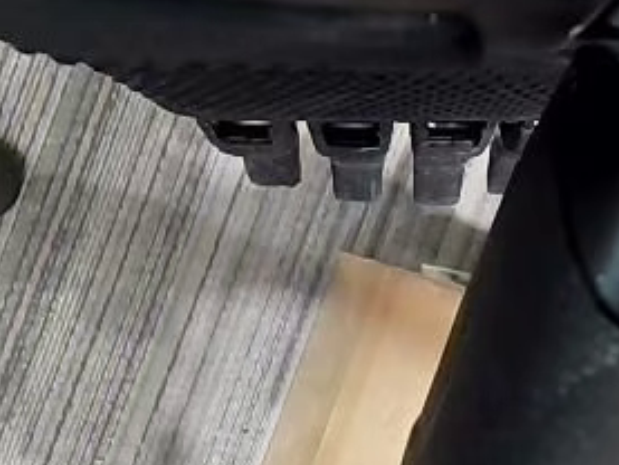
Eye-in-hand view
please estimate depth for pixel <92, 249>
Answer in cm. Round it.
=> 53 cm.
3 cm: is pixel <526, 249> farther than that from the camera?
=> Yes.
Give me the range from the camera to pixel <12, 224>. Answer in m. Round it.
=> 0.51 m.
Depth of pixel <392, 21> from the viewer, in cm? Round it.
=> 6 cm.
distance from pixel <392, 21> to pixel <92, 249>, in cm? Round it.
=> 49 cm.
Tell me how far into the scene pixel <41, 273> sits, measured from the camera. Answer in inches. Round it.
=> 20 in.
